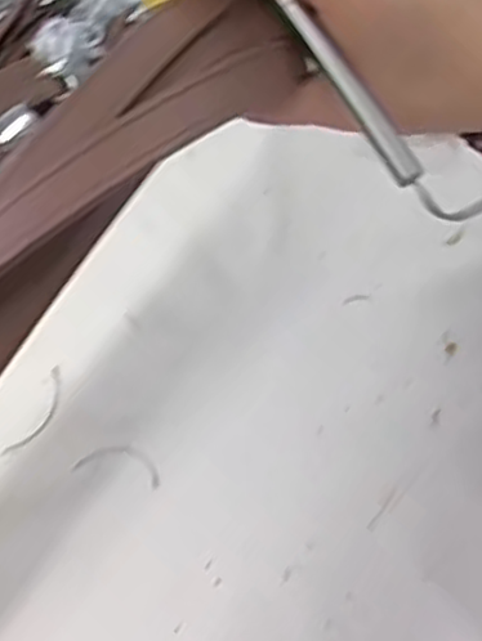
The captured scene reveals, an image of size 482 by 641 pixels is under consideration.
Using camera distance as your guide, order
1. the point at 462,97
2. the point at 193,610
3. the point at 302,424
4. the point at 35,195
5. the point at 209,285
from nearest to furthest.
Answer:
the point at 35,195
the point at 462,97
the point at 193,610
the point at 302,424
the point at 209,285

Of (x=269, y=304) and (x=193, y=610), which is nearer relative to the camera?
(x=193, y=610)

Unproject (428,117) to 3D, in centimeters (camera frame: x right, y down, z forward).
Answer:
(5.9, -6.3, 27.0)

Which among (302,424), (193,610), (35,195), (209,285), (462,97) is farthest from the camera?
(209,285)

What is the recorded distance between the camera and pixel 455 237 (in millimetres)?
458

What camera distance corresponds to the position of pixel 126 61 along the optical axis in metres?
0.221

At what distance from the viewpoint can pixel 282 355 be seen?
1.426ft

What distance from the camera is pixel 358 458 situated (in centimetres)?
39.8

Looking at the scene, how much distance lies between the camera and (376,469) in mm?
395

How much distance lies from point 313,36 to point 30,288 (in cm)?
11.0

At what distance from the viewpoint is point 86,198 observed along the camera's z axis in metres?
0.213

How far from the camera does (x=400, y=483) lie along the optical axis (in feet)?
1.281

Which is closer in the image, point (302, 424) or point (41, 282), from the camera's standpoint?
point (41, 282)

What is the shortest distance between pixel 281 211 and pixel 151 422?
0.449ft

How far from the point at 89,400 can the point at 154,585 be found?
0.293ft

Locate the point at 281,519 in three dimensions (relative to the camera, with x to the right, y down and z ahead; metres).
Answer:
(0.017, 0.079, 0.384)

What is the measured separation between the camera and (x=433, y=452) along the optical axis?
0.396m

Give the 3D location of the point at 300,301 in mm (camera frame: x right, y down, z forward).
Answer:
(30, -10, 450)

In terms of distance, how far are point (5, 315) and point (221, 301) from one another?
0.775ft

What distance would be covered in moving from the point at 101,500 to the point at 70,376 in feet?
0.206

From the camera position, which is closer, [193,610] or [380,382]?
[193,610]

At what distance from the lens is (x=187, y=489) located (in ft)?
1.292

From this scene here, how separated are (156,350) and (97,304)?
40 millimetres
